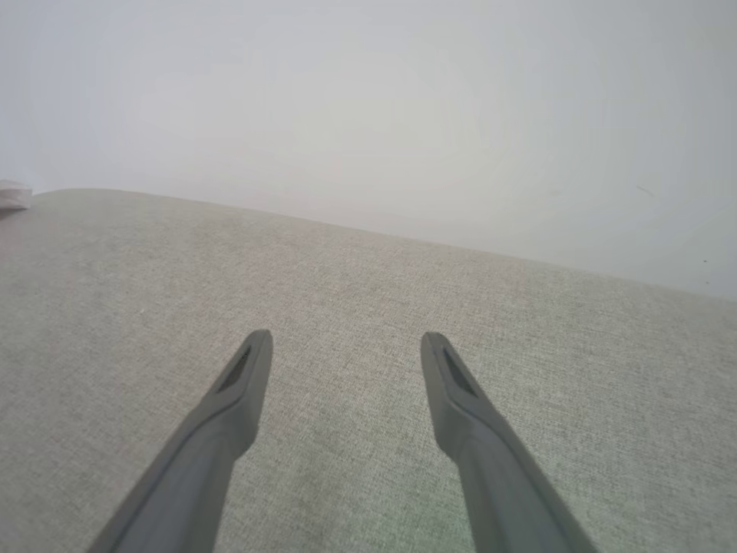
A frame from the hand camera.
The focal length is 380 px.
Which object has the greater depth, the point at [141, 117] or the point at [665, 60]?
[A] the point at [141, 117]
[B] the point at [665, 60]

A

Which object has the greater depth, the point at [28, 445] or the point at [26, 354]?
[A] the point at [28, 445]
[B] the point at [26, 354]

B

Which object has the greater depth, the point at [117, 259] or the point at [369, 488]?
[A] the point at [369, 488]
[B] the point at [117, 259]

B

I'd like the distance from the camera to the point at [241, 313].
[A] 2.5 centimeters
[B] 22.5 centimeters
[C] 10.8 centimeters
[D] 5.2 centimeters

B

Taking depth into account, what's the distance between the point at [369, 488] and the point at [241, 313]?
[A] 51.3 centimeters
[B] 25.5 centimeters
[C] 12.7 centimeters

C

